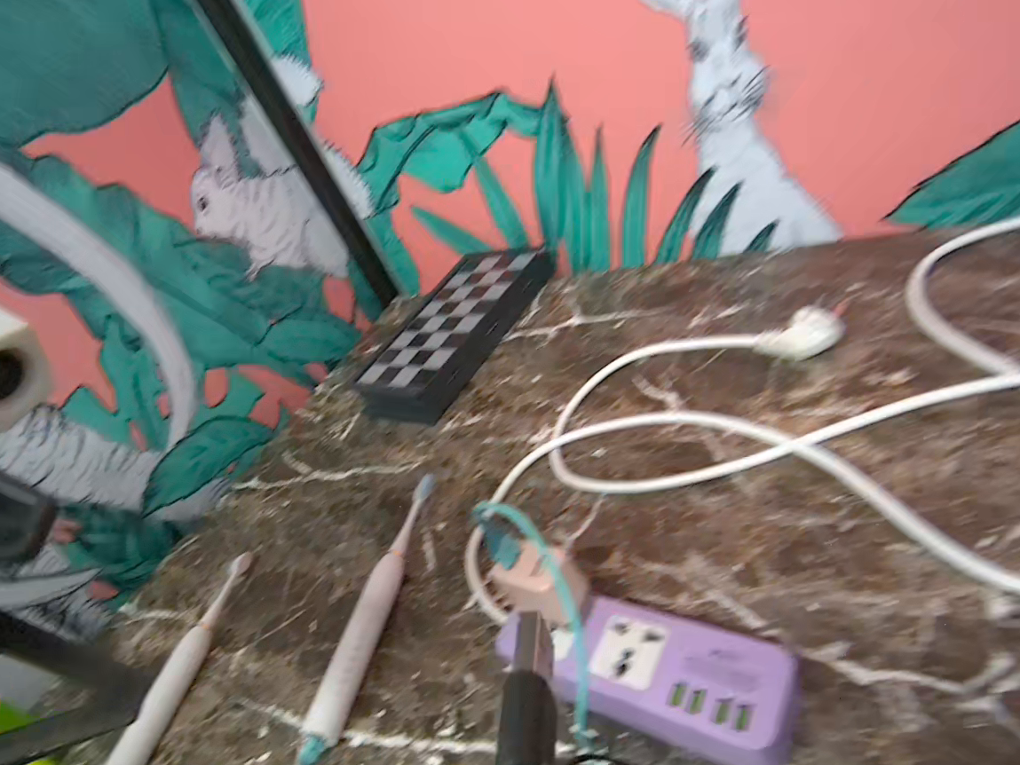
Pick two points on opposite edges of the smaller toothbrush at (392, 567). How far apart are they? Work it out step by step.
Actual size ≈ 20.9 cm
Edge pixels: (317, 739), (433, 475)
Size in the image = √((433 − 317)² + (739 − 475)²) = 288 px
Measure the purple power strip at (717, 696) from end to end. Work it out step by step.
Actual size ≈ 9.8 cm
Edge pixels: (589, 659), (794, 719)
Size in the image = √((794 − 589)² + (719 − 659)²) = 214 px
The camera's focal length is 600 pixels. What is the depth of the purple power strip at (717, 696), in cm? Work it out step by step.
Depth = focal length × actual size / size in the image = 600 × 9.8 / 214 = 27.5 cm
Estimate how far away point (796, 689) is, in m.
0.277
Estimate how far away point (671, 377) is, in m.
0.493
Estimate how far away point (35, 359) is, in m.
0.193
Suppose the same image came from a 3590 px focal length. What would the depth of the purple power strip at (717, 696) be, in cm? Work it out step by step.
Depth = focal length × actual size / size in the image = 3590 × 9.8 / 214 = 164.4 cm
